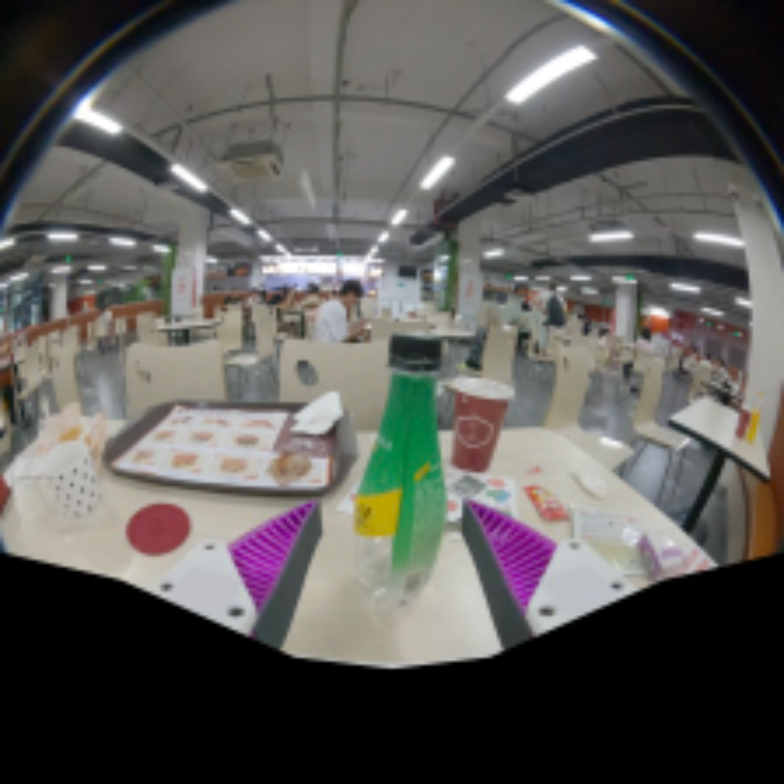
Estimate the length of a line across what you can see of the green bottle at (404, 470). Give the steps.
Physical size ≈ 4.2 cm
Edges: (369, 470), (442, 470)
Apparent size = 442 - 369 = 73 px
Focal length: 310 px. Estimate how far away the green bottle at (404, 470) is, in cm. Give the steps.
Depth = focal length * physical size / apparent size = 310 * 4.2 / 73 = 17.8 cm
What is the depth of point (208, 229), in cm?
548.8
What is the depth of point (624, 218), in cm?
367.5
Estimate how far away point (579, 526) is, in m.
0.295
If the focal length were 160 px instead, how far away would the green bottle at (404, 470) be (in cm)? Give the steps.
Depth = focal length * physical size / apparent size = 160 * 4.2 / 73 = 9.2 cm
